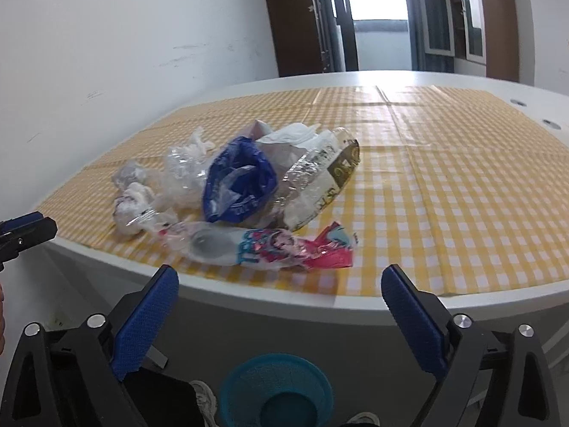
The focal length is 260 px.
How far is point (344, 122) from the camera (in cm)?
48.9
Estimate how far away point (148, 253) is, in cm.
25.3
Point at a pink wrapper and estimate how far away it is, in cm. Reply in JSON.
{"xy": [282, 249], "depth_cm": 19.7}
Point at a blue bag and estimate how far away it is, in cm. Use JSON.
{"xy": [239, 182], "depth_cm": 24.4}
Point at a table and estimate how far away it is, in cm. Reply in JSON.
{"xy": [367, 311], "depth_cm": 16.3}
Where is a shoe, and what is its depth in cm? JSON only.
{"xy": [209, 418], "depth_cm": 56.3}
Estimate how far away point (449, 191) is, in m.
0.25
